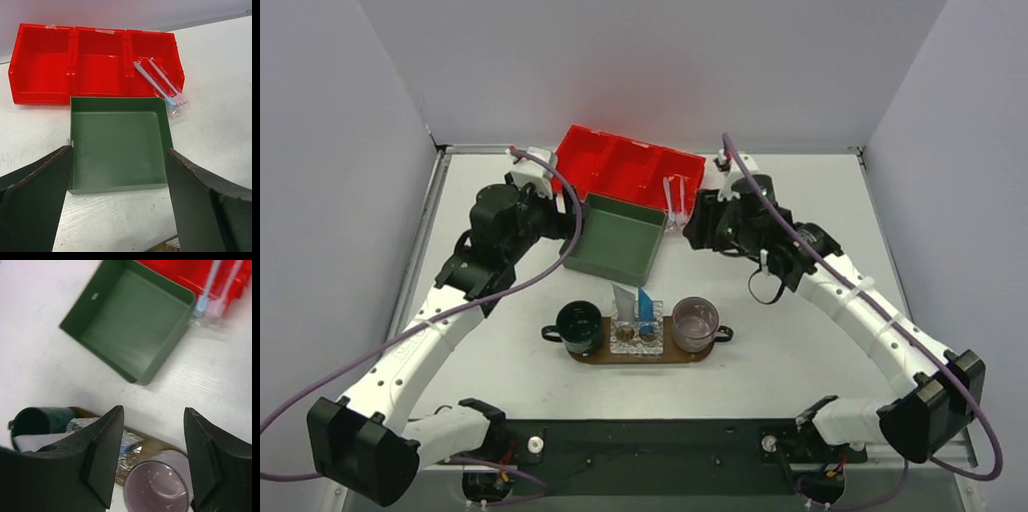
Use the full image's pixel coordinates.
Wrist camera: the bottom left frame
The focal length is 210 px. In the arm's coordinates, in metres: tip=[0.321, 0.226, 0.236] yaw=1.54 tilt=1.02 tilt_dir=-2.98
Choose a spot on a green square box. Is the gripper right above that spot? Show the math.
Green square box: at (132, 323)
Where the gripper would land: (193, 411)
Offset right in the image ≈ -0.121 m
Offset up in the image ≈ 0.178 m
Image right, in the arm's axes = (cos(yaw), sin(yaw)) = (cos(1.54), sin(1.54)) = (0.031, 1.000)
Image up, in the arm's axes = (-sin(yaw), cos(yaw)) = (-1.000, 0.031)
Move = offset right · image right + offset up · image up = -0.121 · (0.031, 1.000) + 0.178 · (-1.000, 0.031) = (-0.182, -0.115) m
Target = tip + move = (0.321, 0.226) + (-0.182, -0.115) = (0.139, 0.111) m
Distance to move = √((-0.182)² + (-0.115)²) = 0.215 m
Lined up (within 0.02 m)? 0.215 ≥ 0.02, so no
